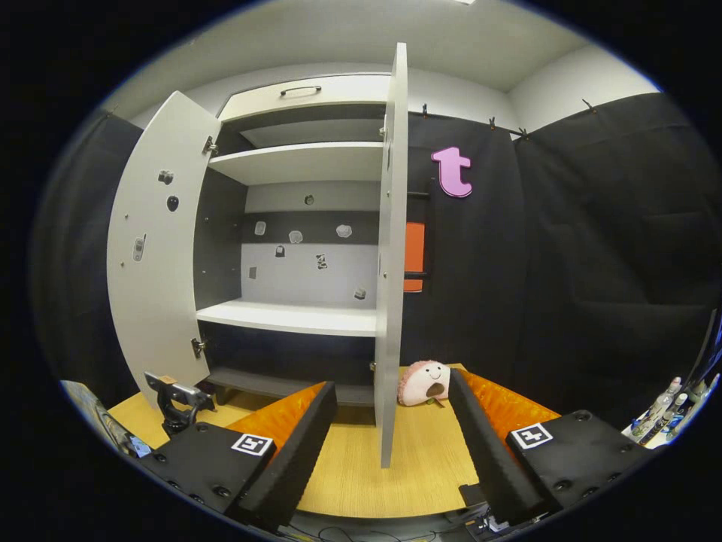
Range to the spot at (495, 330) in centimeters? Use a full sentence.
The z-distance from the camera to the spot at (495, 330) is 97.6 centimeters.

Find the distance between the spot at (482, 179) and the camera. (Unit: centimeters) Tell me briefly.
The spot at (482, 179) is at a depth of 97.9 centimeters.

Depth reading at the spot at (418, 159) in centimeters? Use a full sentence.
Looking through the camera, the spot at (418, 159) is about 97.9 centimeters away.

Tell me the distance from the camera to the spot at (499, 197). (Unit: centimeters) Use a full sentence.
From the viewpoint of this photo, the spot at (499, 197) is 97.6 centimeters away.

